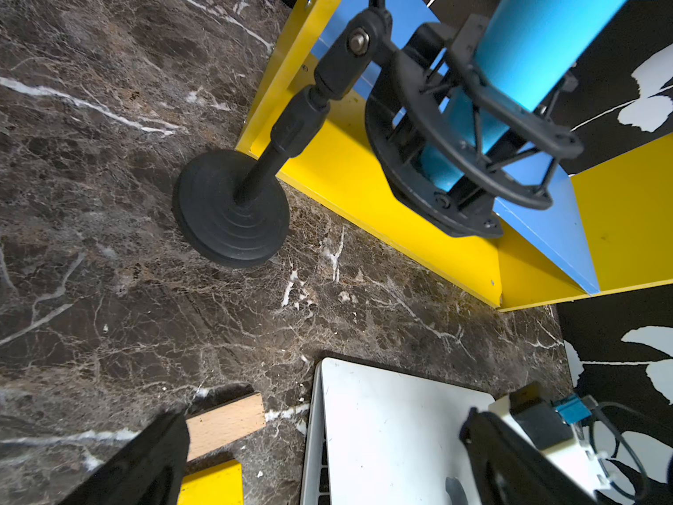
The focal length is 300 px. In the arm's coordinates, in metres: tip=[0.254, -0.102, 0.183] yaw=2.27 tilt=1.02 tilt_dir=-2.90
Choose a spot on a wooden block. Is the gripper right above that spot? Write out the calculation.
Wooden block: at (226, 423)
Spot straight below the gripper: (193, 406)
Error right in the picture ≈ 0.022 m
Error up in the picture ≈ -0.012 m
Picture right, in the arm's axes = (cos(yaw), sin(yaw)) = (cos(2.27), sin(2.27)) = (-0.644, 0.765)
Picture up, in the arm's axes = (-sin(yaw), cos(yaw)) = (-0.765, -0.644)
Move = error right × picture right + error up × picture up = 0.022 × (-0.644, 0.765) + (-0.012) × (-0.765, -0.644) = (-0.005, 0.025) m
Goal = tip + move = (0.254, -0.102) + (-0.005, 0.025) = (0.249, -0.077) m
Length of the move = √((-0.005)² + 0.025²) = 0.025 m
Lined up (within 0.02 m)? 0.025 ≥ 0.02, so no
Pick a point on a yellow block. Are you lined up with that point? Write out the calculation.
Yellow block: at (211, 490)
Spot straight below the gripper: (193, 406)
Error right in the picture ≈ 0.016 m
Error up in the picture ≈ -0.049 m
Picture right, in the arm's axes = (cos(yaw), sin(yaw)) = (cos(2.27), sin(2.27)) = (-0.644, 0.765)
Picture up, in the arm's axes = (-sin(yaw), cos(yaw)) = (-0.765, -0.644)
Move = error right × picture right + error up × picture up = 0.016 × (-0.644, 0.765) + (-0.049) × (-0.765, -0.644) = (0.027, 0.044) m
Goal = tip + move = (0.254, -0.102) + (0.027, 0.044) = (0.281, -0.058) m
Length of the move = √(0.027² + 0.044²) = 0.052 m
Lined up (within 0.02 m)? 0.052 ≥ 0.02, so no
